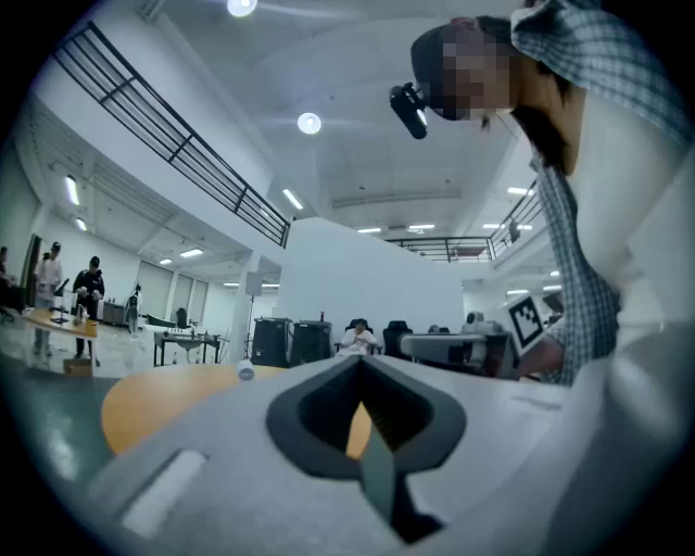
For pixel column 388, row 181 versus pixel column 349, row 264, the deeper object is pixel column 388, row 181.
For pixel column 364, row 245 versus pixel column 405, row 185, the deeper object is pixel column 405, row 185.
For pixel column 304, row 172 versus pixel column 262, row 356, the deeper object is pixel column 304, row 172.
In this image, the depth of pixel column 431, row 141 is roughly 3.12 m.
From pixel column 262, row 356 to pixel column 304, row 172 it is 4.45 m.
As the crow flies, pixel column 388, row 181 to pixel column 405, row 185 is 0.57 m.
